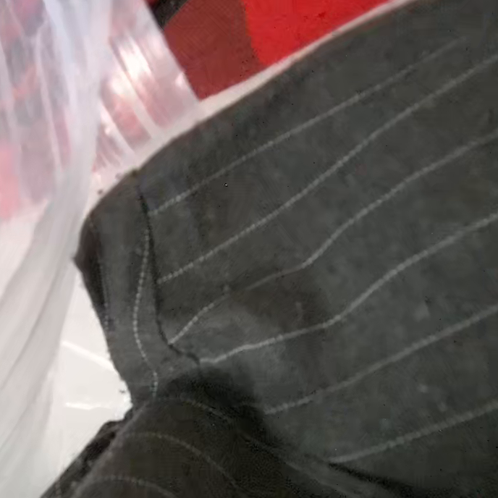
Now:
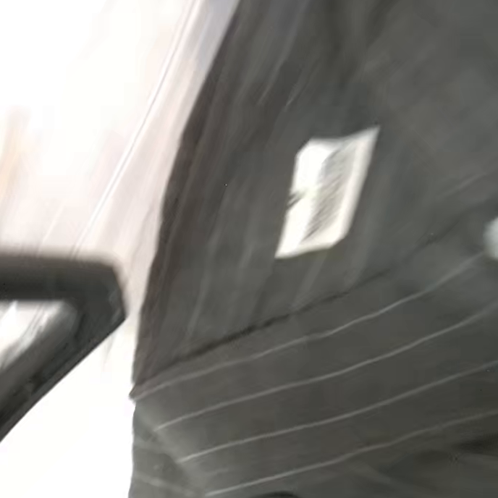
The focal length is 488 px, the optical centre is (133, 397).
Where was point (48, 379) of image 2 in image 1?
moved
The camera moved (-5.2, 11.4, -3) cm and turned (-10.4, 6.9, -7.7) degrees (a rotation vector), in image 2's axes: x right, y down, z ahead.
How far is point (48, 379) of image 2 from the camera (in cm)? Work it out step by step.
Same point in image 1: it moved, so can't triangulate
Depth ≈ 12.4 cm
